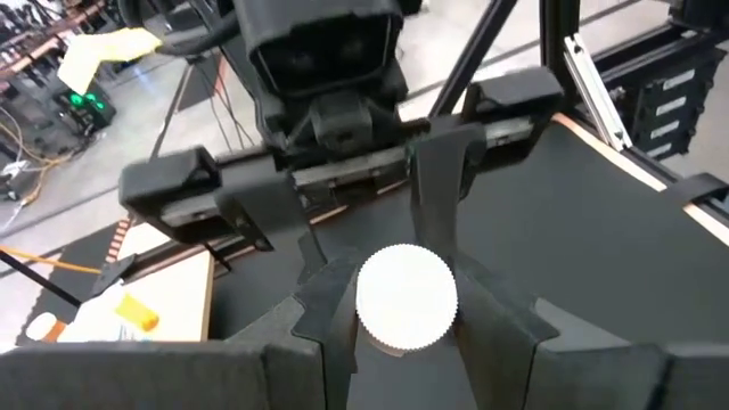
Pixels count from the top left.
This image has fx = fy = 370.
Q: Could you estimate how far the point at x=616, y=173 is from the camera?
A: 414mm
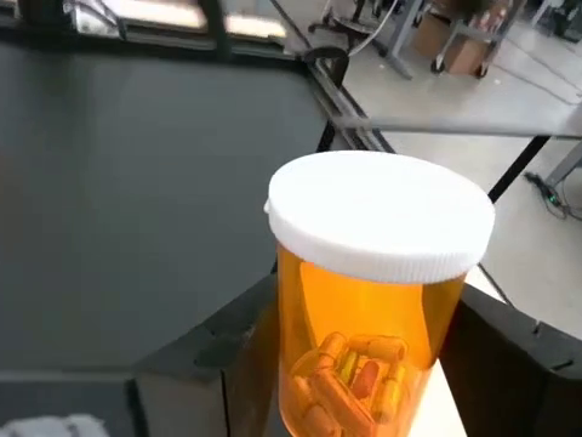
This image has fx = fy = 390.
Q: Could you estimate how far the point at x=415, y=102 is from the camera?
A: 2861mm
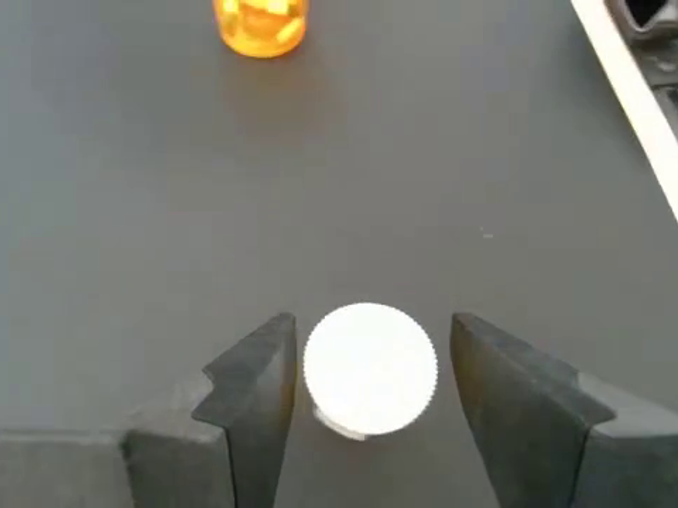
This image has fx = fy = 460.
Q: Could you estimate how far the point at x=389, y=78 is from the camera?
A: 202mm
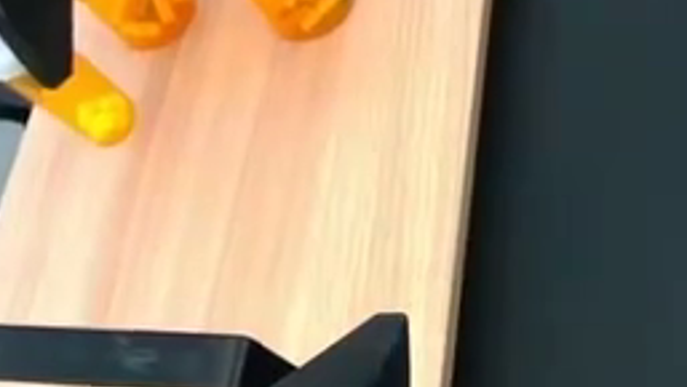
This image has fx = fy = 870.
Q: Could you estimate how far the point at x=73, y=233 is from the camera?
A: 357mm
